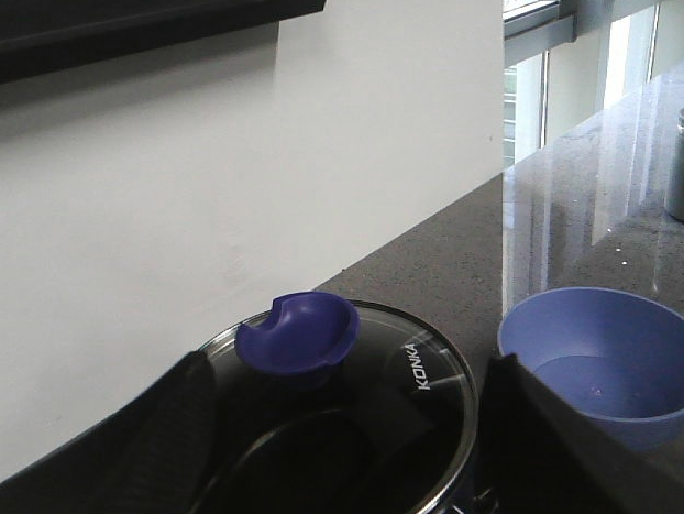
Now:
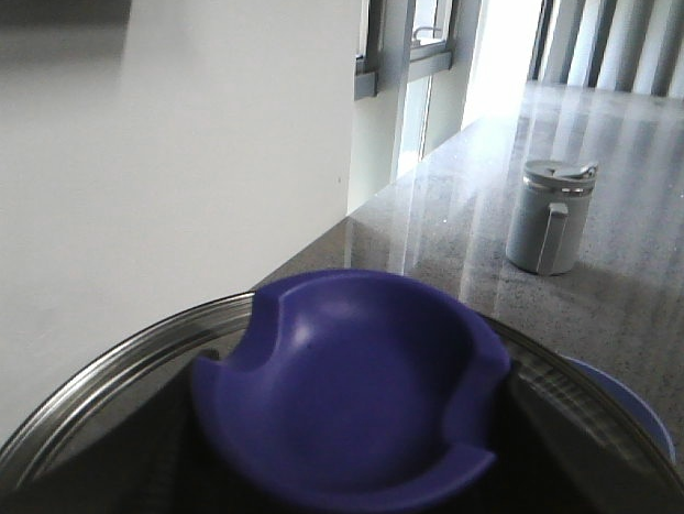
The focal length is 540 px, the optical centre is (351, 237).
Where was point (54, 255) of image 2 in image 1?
[237, 209]
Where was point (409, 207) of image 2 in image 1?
[573, 159]
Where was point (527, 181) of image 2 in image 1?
[681, 129]
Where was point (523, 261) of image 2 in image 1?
[678, 211]
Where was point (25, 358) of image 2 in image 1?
[224, 276]
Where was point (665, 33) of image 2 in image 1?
out of view
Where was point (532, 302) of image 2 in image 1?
[676, 253]
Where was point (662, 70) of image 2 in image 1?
out of view
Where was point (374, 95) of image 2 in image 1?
[572, 39]
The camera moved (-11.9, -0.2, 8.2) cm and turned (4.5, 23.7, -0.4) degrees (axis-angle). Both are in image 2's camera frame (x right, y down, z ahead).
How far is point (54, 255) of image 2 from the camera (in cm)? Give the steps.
Match in image 1: (237, 209)
Lens distortion: small
Without the rotation = (237, 209) rotated by (-4.5, -23.7, 0.4) degrees = (-36, 249)
Disparity in x = -36 - 54 = -90 px
Pixels from centre = -36 - 351 = -387 px
Depth = (focal length * move right - pixels from centre * move ahead) / disparity = (540 * (-11.9) - (-387) * 8.2) / (-90) = (-6426 - (-3173.4)) / (-90) = -3252.6 / (-90) = 36.1 cm
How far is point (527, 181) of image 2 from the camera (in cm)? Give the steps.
Match in image 1: (681, 129)
Lens distortion: small
Without the rotation = (681, 129) rotated by (-4.5, -23.7, 0.4) degrees = (423, 186)
Disparity in x = 423 - 527 = -104 px
Pixels from centre = 423 - 351 = 72 px
Depth = (focal length * move right - pixels from centre * move ahead) / disparity = (540 * (-11.9) - 72 * 8.2) / (-104) = (-6426 - 590.4) / (-104) = -7016.4 / (-104) = 67.5 cm
